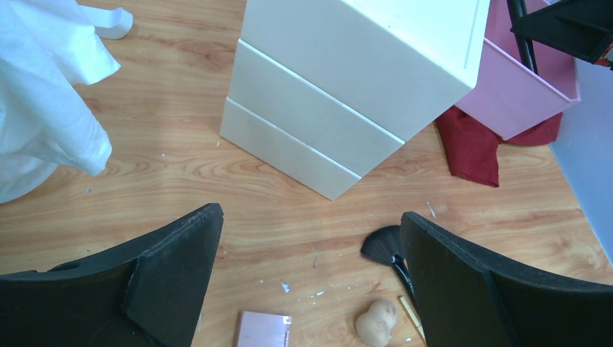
* **the point at [162, 277] camera depth:** 9.1cm
* **estimated depth of the point at [129, 92]:** 37.6cm
* **measured depth of the point at [320, 103]:** 28.0cm
* **the point at [361, 284] range from camera:** 38.3cm
* **depth of the point at [238, 177]:** 38.2cm
* **the point at [166, 160] range from camera:** 35.9cm
